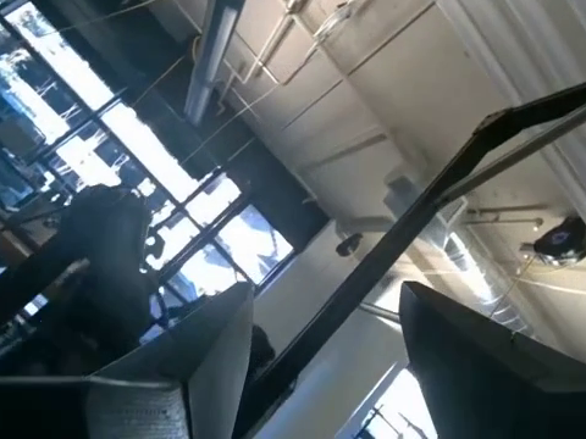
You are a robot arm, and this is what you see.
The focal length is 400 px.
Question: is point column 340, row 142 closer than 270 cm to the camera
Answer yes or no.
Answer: no

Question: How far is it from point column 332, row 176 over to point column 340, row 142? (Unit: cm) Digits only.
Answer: 67.6

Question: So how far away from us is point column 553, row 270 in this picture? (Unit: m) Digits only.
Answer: 2.955

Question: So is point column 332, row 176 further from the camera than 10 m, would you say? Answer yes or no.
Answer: no

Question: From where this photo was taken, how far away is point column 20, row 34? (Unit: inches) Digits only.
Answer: 156.2

